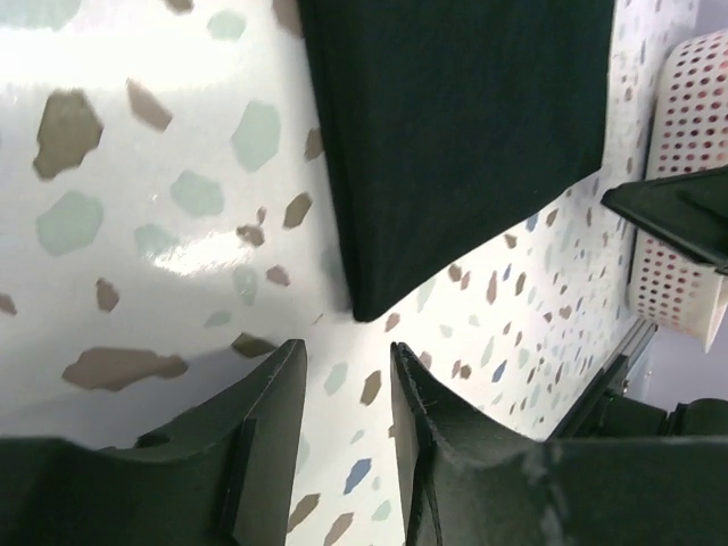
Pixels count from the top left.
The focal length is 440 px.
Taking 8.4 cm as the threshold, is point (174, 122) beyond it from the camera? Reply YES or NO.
YES.
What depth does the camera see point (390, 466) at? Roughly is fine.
I'd estimate 22 cm.
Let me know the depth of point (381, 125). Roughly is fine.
Looks like 16 cm.
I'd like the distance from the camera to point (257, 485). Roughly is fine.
The camera is 8 cm from point (257, 485).
